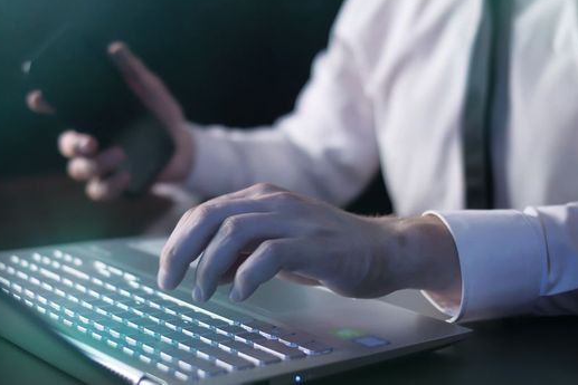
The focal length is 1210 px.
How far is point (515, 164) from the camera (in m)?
1.262
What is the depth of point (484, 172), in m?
1.270
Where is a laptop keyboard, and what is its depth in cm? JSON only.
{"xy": [142, 317], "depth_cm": 88.9}
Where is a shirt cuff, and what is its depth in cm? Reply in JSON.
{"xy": [494, 262], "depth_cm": 93.8}
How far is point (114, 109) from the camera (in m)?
1.326
